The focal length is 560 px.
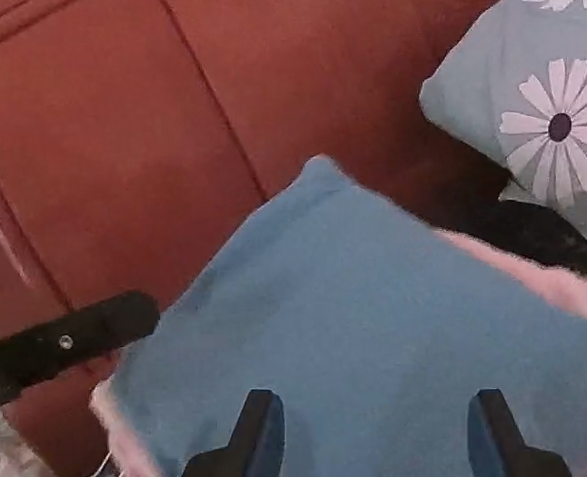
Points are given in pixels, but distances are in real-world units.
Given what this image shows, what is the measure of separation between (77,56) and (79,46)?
0.039 feet

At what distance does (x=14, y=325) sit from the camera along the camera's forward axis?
23.20 inches

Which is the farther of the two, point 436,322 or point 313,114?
point 313,114

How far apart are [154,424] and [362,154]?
0.530 meters

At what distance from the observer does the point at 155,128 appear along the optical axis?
0.610m

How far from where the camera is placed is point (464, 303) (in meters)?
0.190

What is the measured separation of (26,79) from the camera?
562mm

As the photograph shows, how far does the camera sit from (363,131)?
697mm

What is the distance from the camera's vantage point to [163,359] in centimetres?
26.1

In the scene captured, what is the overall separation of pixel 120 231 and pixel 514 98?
0.459m

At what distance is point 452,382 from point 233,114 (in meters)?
0.521

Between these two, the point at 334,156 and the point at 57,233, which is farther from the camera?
the point at 334,156

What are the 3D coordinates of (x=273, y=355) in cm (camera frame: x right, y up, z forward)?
(-0.9, -4.7, 22.3)

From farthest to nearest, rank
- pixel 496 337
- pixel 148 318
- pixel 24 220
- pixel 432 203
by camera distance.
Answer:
pixel 432 203
pixel 24 220
pixel 148 318
pixel 496 337

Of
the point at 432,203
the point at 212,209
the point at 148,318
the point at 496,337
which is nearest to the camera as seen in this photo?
the point at 496,337

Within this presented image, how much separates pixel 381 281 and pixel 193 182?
1.466 ft

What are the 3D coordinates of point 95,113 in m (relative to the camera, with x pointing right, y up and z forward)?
(-0.223, 0.139, 0.587)

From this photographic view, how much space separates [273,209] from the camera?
0.302 m

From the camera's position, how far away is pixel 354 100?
68.5 cm

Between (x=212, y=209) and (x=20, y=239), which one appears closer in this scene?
(x=20, y=239)

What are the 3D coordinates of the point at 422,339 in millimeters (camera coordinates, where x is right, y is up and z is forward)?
(44, -35, 186)

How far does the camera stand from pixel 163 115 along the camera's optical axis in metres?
0.611

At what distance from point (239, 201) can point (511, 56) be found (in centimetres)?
35.6
